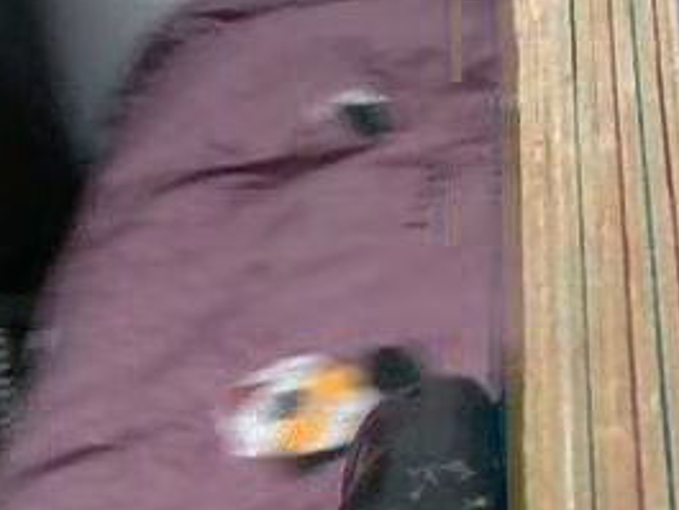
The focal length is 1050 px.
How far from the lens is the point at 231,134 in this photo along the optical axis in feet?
3.26

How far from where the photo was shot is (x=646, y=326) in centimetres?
6.8

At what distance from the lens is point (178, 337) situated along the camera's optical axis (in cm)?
78.2

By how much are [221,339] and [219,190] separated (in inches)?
8.07

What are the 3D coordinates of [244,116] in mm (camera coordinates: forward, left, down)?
(1015, 86, -127)

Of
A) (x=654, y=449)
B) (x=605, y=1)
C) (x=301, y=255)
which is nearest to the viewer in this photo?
(x=654, y=449)

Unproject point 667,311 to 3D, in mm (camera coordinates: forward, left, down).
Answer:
(69, -22, 4)

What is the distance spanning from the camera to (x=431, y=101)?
103.3cm

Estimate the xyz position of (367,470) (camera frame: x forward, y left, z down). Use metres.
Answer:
(0.078, -0.002, 0.016)

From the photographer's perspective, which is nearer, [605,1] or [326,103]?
[605,1]

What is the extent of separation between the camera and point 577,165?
78 millimetres

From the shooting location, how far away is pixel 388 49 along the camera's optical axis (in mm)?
1086

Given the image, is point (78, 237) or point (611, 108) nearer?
point (611, 108)

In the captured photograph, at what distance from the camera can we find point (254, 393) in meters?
0.71

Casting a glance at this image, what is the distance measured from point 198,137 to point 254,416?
1.250 feet

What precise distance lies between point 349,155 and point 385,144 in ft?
0.12

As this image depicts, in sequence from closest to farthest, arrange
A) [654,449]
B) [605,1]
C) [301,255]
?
[654,449] < [605,1] < [301,255]

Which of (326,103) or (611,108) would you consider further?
(326,103)

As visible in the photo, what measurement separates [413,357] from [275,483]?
0.464 ft

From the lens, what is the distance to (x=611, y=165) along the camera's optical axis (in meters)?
0.08

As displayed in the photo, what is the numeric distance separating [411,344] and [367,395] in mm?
62

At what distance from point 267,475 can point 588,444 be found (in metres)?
0.59

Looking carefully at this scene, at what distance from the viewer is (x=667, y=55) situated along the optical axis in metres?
0.08
